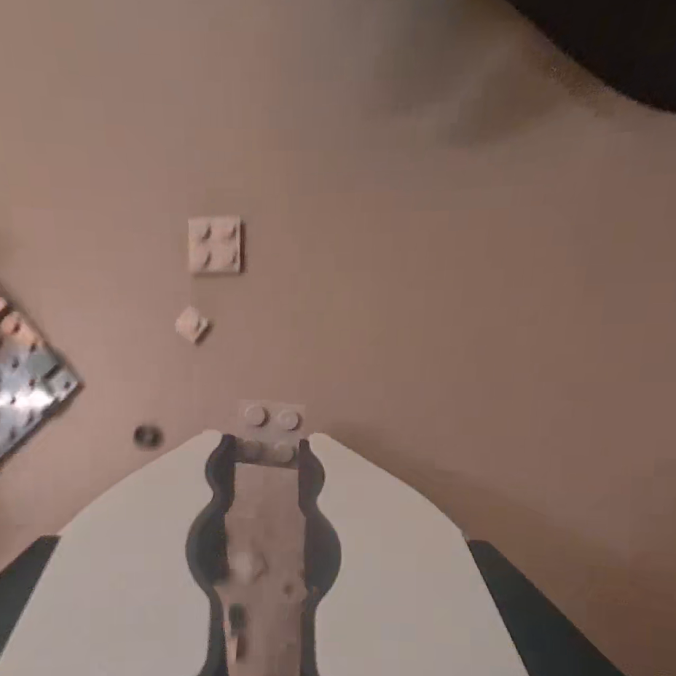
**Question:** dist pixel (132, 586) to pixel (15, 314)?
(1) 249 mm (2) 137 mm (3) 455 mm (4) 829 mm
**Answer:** 2

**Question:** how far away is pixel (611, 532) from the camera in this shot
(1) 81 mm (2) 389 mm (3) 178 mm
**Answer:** 3

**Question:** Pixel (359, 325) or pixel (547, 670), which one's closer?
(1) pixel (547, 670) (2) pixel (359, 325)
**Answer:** 1

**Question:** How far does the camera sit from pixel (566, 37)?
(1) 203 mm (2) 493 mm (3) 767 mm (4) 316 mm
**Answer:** 1

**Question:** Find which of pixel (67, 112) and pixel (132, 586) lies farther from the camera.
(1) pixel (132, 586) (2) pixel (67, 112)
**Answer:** 2

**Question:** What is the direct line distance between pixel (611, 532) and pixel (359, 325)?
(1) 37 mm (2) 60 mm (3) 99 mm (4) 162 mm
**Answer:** 3

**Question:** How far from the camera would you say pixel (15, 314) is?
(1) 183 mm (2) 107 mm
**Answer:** 1

